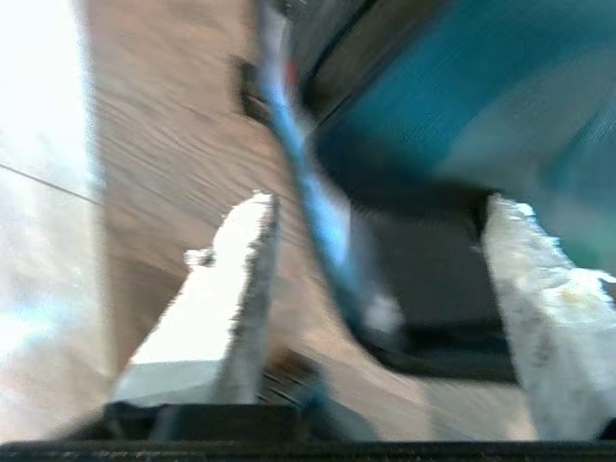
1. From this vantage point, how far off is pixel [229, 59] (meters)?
0.453
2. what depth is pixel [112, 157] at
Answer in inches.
23.7
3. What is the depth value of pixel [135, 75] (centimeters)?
53.4
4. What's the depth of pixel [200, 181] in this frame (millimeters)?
524
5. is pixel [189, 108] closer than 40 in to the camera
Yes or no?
yes
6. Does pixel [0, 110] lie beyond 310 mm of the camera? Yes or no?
yes
